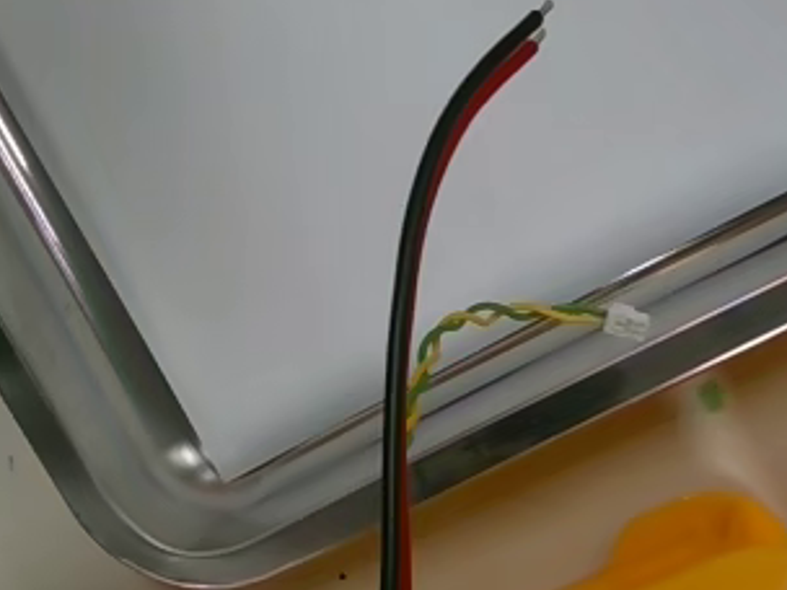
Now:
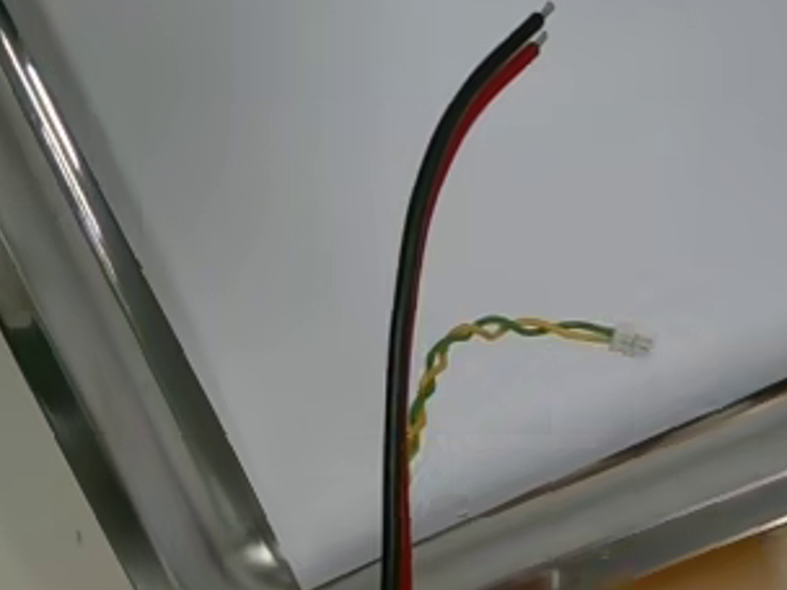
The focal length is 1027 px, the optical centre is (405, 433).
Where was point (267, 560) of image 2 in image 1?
[191, 460]
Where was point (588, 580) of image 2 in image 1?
[497, 454]
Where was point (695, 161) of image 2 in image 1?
[577, 42]
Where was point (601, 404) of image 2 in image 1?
[505, 290]
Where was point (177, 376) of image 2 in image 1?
[93, 290]
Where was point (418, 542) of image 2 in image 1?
[337, 438]
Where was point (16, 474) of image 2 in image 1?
out of view
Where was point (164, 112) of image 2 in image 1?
[62, 29]
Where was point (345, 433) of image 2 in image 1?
[260, 335]
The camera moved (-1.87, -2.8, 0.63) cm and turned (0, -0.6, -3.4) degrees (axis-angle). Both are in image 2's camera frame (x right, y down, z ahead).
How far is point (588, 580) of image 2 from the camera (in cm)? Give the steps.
Match in image 1: (497, 454)
Lens distortion: small
Corrected for the turn = (497, 454) rotated by (0, 0.6, 3.4) degrees = (506, 460)
Shift in y = 460 - 580 = -120 px
Pixels from centre = 460 - 433 = 27 px
Depth = (focal length · move down - pixels from centre · move ahead) / shift = (1027 · (-2.8) - 27 · 0.63) / (-120) = (-2875.6 - 17.01) / (-120) = -2892.61 / (-120) = 24.1 cm
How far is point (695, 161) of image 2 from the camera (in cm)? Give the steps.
Match in image 1: (577, 42)
Lens distortion: small
Corrected for the turn = (577, 42) rotated by (0, 0.6, 3.4) degrees = (611, 52)
Shift in y = 52 - 161 = -109 px
Pixels from centre = 52 - 433 = -381 px
Depth = (focal length · move down - pixels from centre · move ahead) / shift = (1027 · (-2.8) - (-381) · 0.63) / (-109) = (-2875.6 - (-240.03)) / (-109) = -2635.57 / (-109) = 24.2 cm
